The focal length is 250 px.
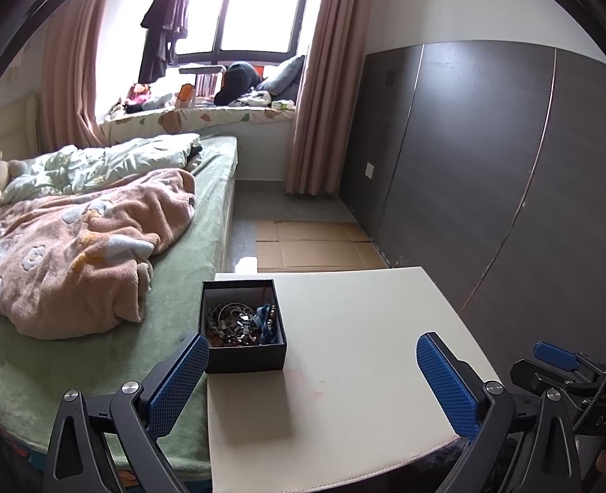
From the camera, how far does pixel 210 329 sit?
0.304 meters

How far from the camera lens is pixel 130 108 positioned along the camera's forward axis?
1.541 m

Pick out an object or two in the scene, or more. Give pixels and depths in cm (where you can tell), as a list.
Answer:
- bed [106,374]
- pink blanket [74,255]
- open black box [244,340]
- dark panelled wall [491,182]: 62.5 cm
- cream table [350,385]: 28.5 cm
- cluttered window seat [212,109]

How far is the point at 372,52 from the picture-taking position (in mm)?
1292

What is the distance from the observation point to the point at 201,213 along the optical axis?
61.6cm

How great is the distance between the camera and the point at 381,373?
0.991 feet

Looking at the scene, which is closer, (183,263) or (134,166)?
(183,263)

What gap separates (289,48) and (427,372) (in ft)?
9.355

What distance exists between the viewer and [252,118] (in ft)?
5.140

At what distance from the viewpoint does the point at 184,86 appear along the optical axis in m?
1.386

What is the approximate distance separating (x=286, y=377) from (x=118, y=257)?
32.5 cm

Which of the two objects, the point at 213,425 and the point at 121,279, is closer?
the point at 213,425

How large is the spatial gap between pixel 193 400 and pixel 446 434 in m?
0.323

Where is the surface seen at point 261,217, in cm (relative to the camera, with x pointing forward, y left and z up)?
(155.0, 26.1, 18.0)

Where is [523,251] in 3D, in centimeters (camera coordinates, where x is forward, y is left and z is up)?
(51.2, -63.6, -0.2)

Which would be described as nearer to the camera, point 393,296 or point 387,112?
point 393,296

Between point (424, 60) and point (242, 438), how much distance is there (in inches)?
56.24

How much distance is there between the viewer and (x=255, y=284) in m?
0.350
